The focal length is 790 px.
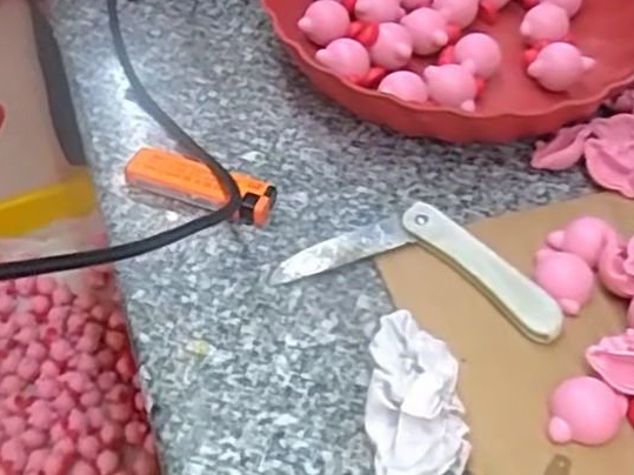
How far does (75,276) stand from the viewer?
4.224 ft

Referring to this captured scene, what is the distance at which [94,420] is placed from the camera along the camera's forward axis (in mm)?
1127

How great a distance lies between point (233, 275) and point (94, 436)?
80.6cm

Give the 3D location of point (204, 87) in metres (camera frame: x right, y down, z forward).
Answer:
(-0.070, -0.094, 0.493)

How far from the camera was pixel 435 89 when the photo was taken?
459mm

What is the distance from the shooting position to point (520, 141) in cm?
45.3

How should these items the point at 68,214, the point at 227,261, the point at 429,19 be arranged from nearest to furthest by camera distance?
the point at 227,261 → the point at 429,19 → the point at 68,214

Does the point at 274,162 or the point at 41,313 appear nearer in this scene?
the point at 274,162

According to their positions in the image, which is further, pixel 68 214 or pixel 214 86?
pixel 68 214

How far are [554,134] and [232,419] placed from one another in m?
0.239

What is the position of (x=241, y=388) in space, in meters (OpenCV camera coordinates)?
(-0.033, 0.067, 0.359)

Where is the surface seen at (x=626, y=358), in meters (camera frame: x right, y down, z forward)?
(0.136, 0.053, 0.347)

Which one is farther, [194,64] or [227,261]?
[194,64]

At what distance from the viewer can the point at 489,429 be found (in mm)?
343

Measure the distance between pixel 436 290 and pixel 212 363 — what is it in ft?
0.371

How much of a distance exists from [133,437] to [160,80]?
0.743m

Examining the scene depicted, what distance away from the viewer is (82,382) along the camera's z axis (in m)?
1.153

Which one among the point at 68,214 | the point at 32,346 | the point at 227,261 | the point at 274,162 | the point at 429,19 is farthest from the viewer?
the point at 68,214

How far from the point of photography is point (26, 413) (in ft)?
3.719

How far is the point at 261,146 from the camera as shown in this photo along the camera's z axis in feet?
1.512

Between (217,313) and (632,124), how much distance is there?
25.8 cm

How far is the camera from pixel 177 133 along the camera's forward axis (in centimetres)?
46.4

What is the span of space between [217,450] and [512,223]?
19.1 cm
